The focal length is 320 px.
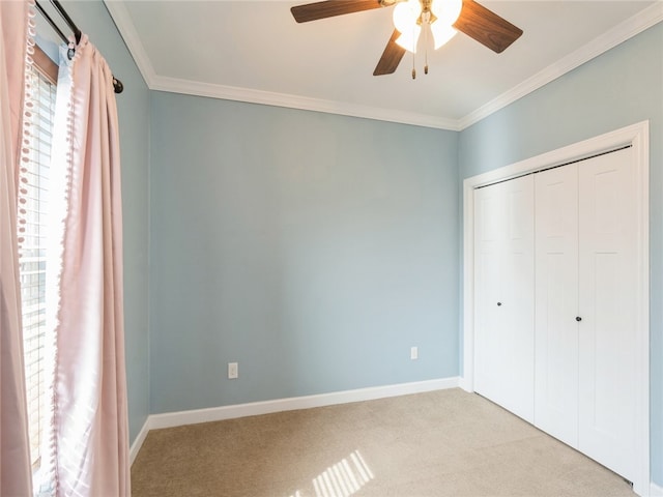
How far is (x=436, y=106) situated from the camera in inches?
111

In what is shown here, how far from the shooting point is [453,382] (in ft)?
10.2

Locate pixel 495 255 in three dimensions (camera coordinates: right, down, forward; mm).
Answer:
(1415, 58, 2773)

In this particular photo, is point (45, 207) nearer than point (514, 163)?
Yes

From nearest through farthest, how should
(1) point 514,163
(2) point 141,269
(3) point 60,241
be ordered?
(3) point 60,241 < (2) point 141,269 < (1) point 514,163

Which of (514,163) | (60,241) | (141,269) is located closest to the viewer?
(60,241)

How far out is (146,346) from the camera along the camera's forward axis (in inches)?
89.7

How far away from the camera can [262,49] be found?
6.74 ft

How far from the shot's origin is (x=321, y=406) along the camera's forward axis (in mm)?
2703

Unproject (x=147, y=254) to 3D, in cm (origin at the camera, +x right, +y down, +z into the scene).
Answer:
(-132, 4, 231)

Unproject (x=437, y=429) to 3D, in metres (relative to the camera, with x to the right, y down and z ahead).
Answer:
(0.78, 1.33, 2.36)

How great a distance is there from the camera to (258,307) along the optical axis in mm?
2578

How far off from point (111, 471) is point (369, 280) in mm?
2100

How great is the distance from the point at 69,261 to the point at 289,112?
79.4 inches

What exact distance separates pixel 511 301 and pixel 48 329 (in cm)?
287

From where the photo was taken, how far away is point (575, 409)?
2131mm

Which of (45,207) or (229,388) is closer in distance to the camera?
(45,207)

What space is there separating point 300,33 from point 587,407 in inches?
115

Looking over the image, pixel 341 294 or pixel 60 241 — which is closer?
pixel 60 241

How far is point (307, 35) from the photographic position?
75.4 inches

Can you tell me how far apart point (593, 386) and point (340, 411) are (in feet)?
5.74

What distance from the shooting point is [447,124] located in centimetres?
311

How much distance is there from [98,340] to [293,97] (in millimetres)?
2215
